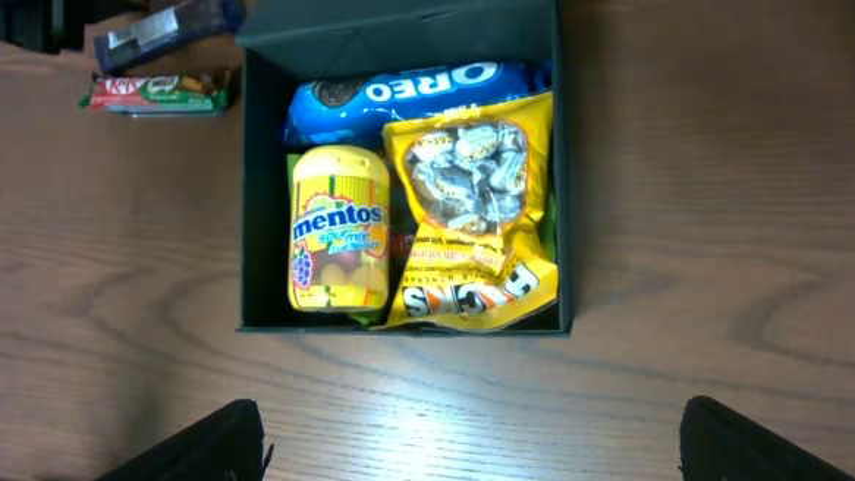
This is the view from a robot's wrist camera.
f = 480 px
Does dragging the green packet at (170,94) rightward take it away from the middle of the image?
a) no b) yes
a) no
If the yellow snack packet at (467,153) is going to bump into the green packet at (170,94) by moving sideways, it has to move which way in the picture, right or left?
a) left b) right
a) left
